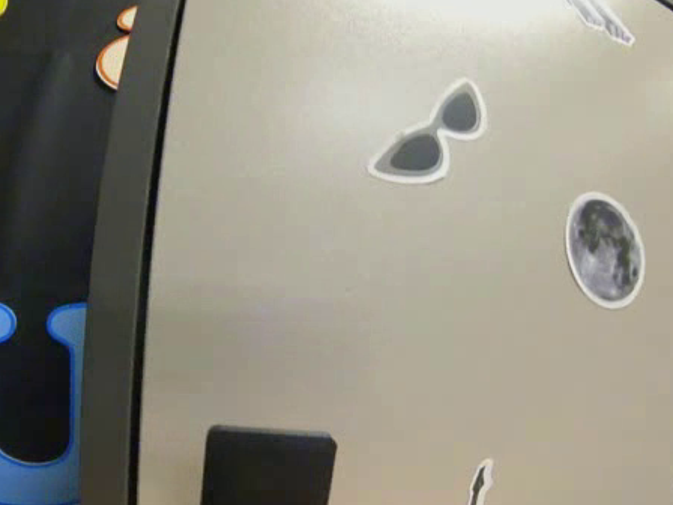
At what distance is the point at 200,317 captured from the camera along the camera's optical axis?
0.461ft

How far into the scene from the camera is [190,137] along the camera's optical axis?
0.15m

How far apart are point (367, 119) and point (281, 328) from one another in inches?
3.19

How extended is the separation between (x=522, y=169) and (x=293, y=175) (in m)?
0.08

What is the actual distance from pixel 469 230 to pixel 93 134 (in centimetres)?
60.6

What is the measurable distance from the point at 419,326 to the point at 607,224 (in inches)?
3.68

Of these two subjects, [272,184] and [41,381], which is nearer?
[272,184]

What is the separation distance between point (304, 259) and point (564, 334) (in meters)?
0.10

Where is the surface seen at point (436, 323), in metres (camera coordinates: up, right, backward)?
(-0.024, 0.031, -0.148)

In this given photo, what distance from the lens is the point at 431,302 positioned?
0.15 meters

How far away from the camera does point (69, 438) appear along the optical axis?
19.14 inches

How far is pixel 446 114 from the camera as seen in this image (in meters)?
0.16

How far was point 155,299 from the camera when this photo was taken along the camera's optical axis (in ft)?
0.46

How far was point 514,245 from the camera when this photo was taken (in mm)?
159

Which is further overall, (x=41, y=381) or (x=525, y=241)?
(x=41, y=381)

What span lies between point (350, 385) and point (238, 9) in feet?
0.51

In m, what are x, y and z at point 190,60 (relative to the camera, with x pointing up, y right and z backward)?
(0.080, -0.046, -0.157)

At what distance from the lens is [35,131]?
1.899ft

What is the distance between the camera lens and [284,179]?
0.487ft

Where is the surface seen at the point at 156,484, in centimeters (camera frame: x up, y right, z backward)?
(-8.0, -5.3, -12.6)
